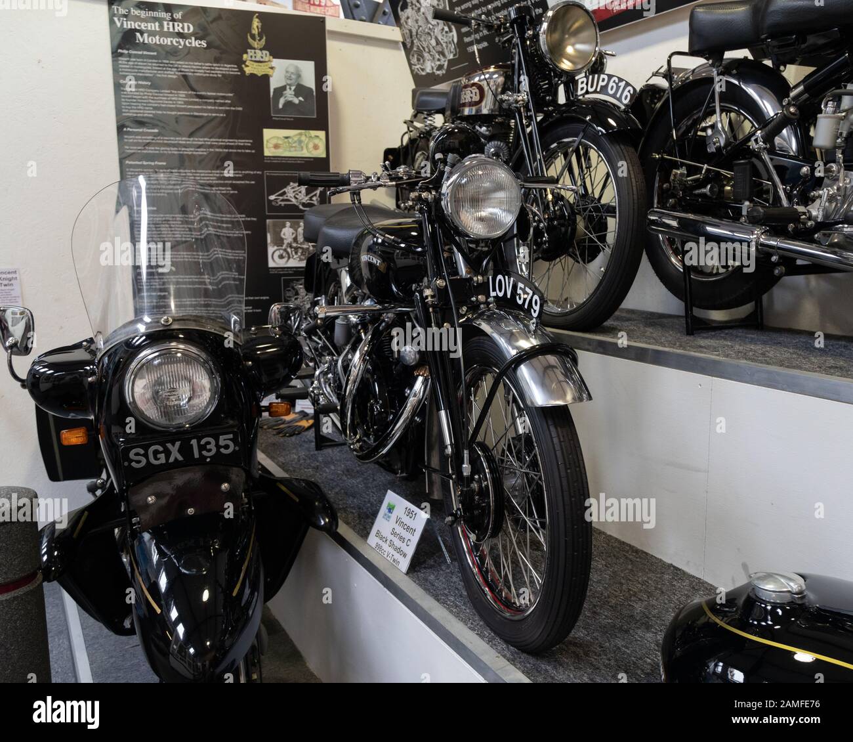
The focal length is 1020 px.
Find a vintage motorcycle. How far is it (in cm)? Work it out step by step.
Pixel: (454, 377)
Edge pixels: (381, 176), (552, 645)
Size in the image = sqrt((552 - 381)^2 + (645 - 176)^2) = 499 px
True size: about 102.4 cm
Depth = focal length * true size / size in the image = 1020 * 102.4 / 499 = 209.3 cm
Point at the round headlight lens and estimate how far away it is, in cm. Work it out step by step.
Pixel: (171, 386)
Edge pixels: (124, 386), (218, 385)
Size in the image = sqrt((218 - 124)^2 + (386 - 385)^2) = 94 px
True size: about 18.1 cm
Depth = focal length * true size / size in the image = 1020 * 18.1 / 94 = 196.4 cm
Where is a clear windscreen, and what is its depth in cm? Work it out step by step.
Pixel: (159, 259)
Edge pixels: (71, 244), (244, 273)
Size in the image = sqrt((244 - 71)^2 + (273 - 244)^2) = 175 px
True size: about 36.7 cm
Depth = focal length * true size / size in the image = 1020 * 36.7 / 175 = 213.9 cm
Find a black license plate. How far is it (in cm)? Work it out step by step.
Pixel: (181, 452)
Edge pixels: (122, 461), (239, 444)
Size in the image = sqrt((239 - 122)^2 + (461 - 444)^2) = 118 px
True size: about 23.4 cm
Depth = focal length * true size / size in the image = 1020 * 23.4 / 118 = 202.3 cm
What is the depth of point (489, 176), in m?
1.941
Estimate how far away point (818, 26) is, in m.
2.163
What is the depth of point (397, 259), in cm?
220.5
